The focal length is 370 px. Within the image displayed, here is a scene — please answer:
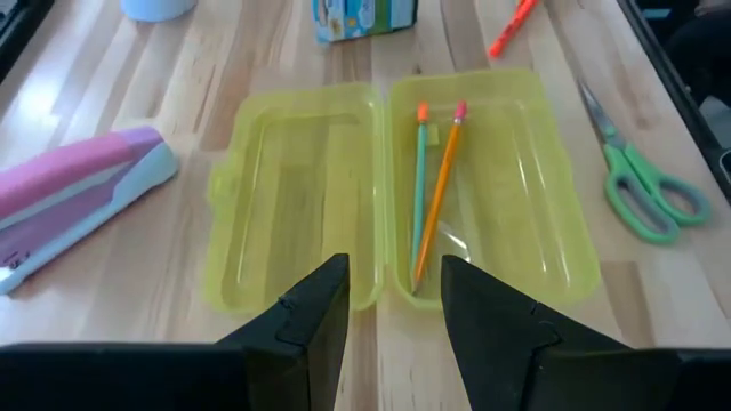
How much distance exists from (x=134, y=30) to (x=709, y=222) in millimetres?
636

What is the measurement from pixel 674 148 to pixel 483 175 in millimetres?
190

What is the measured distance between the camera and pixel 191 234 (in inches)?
12.45

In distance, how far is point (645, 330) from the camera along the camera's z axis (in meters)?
0.272

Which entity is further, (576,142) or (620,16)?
(620,16)

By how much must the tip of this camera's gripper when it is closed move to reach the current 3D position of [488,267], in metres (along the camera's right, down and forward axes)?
(0.086, 0.028, 0.186)

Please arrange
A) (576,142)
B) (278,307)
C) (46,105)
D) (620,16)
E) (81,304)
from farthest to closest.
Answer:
1. (620,16)
2. (46,105)
3. (576,142)
4. (81,304)
5. (278,307)

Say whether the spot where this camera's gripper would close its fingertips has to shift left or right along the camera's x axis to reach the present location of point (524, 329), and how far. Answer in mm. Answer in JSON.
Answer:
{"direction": "right", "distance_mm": 17}

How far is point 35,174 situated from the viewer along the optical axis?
260 millimetres

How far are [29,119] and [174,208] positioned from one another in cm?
20.7

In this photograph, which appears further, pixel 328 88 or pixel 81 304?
pixel 328 88

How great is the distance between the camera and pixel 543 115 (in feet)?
1.109

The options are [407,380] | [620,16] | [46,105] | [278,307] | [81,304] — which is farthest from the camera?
[620,16]

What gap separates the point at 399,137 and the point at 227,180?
167mm

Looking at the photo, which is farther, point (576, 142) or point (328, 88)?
point (328, 88)

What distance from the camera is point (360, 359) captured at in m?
0.266

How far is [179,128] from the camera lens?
37.3 centimetres

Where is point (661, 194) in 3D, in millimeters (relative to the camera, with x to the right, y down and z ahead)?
(254, -12, 317)

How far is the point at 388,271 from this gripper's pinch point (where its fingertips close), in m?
0.190

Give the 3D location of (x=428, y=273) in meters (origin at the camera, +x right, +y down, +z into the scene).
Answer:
(0.048, 0.051, 0.295)

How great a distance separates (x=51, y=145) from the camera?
1.194 ft

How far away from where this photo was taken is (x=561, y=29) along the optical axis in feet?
1.439

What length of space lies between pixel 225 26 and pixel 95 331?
0.360 meters

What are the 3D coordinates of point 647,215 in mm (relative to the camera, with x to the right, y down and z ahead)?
(240, 5, 315)

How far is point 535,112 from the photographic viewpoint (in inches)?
13.70

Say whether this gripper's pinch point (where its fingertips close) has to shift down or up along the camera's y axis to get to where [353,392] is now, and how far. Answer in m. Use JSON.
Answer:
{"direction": "down", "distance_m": 0.108}

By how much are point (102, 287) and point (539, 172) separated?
387mm
